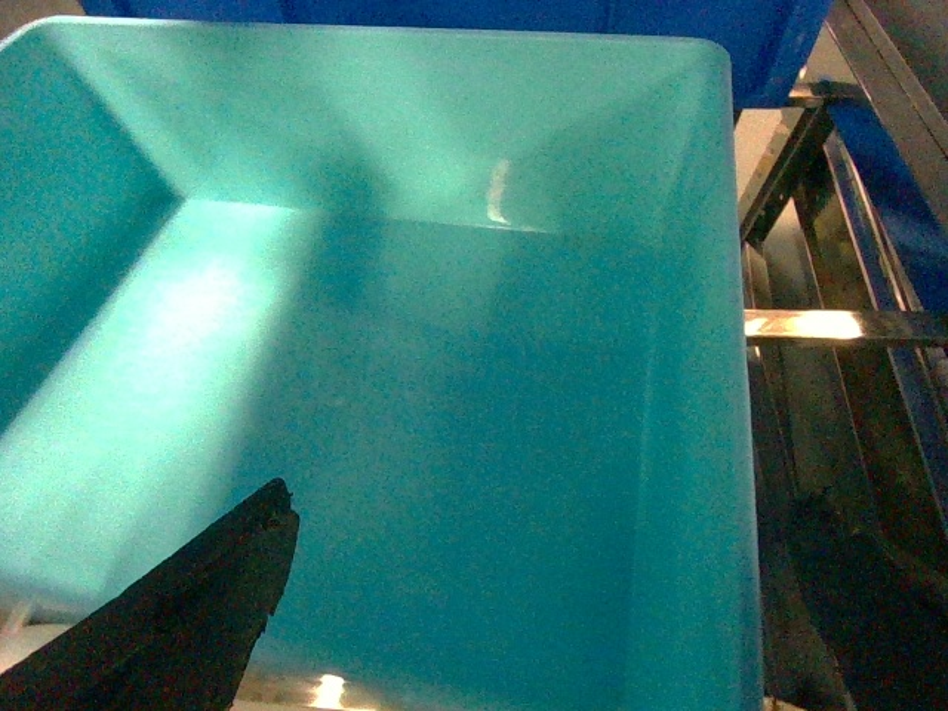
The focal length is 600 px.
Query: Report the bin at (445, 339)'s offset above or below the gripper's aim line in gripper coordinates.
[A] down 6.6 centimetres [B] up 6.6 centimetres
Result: [A]
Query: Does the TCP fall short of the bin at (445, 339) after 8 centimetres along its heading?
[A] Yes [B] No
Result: [A]
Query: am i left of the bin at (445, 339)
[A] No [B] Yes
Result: [A]
